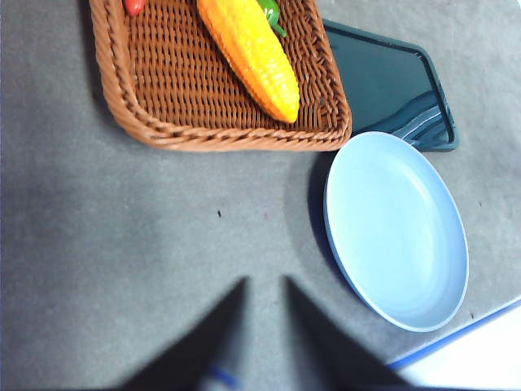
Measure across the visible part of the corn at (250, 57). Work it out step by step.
Real size ≈ 4.4 cm
Edge pixels: (233, 69), (278, 41)
Apparent size = √((278 − 233)² + (69 − 41)²) = 53 px
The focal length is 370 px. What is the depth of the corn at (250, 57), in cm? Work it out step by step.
Distance = focal length × real size ÷ apparent size = 370 × 4.4 ÷ 53 = 30.7 cm
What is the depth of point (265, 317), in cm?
28.9
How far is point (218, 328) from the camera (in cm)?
8.7
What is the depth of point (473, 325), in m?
0.417
